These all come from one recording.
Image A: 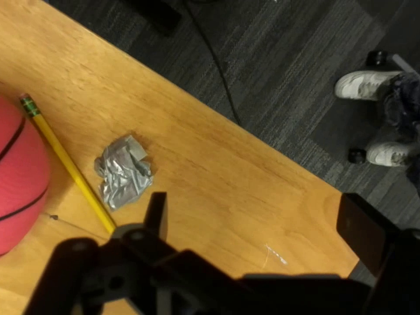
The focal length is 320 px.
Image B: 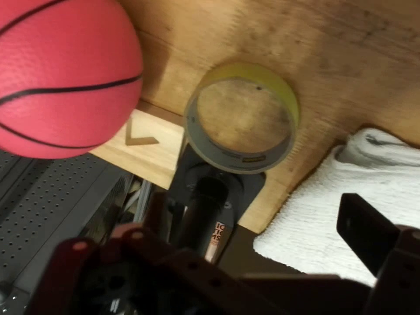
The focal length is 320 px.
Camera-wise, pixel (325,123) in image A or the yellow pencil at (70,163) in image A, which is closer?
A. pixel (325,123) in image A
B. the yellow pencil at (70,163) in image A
B
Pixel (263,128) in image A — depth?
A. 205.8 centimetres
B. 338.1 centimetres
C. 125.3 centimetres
C
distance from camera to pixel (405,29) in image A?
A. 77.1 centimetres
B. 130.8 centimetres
B
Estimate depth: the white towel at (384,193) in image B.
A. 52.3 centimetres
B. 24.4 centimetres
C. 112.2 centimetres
B
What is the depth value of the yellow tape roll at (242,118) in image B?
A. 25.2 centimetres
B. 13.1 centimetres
A
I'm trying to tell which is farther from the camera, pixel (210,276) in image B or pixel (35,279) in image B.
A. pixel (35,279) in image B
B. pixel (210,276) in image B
A
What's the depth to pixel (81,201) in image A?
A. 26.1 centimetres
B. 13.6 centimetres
A
